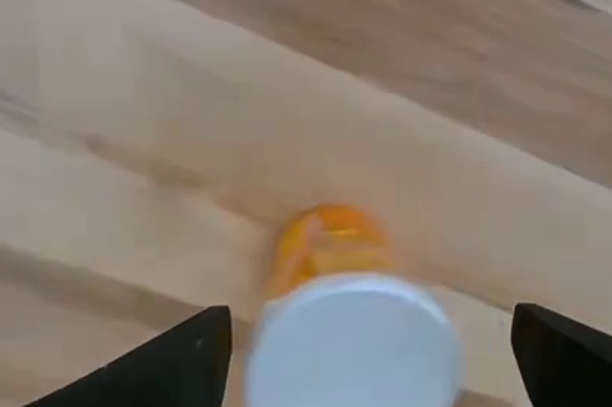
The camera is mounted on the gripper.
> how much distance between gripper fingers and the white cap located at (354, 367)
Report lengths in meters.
around 0.013 m
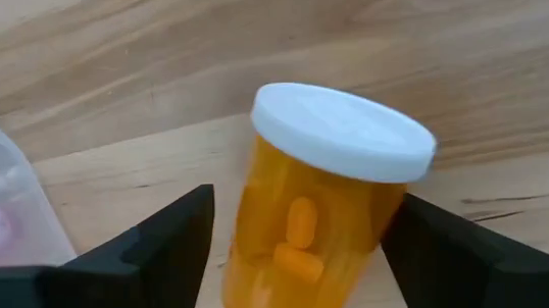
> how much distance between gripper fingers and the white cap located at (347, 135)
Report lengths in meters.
around 0.040 m
